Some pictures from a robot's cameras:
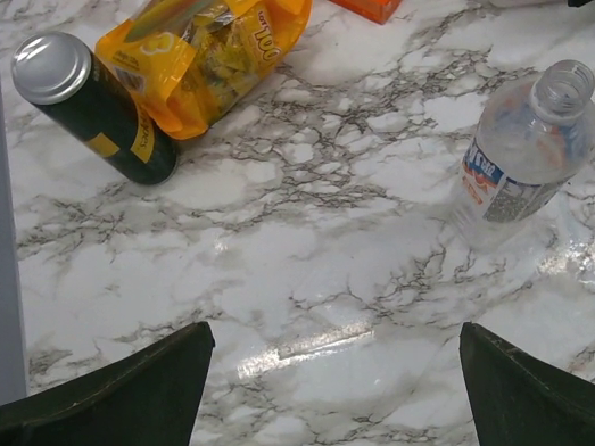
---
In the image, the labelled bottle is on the right.
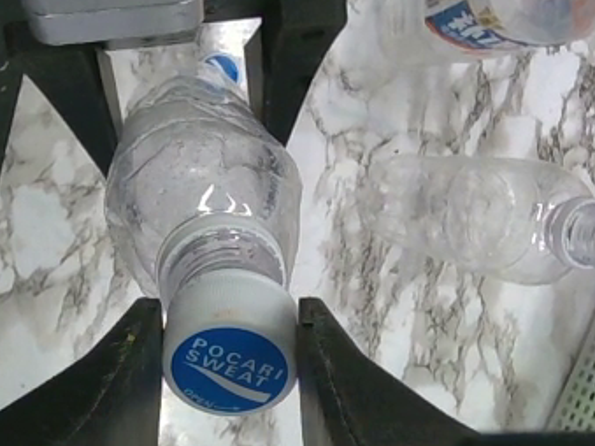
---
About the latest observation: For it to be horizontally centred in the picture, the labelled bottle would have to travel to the right.
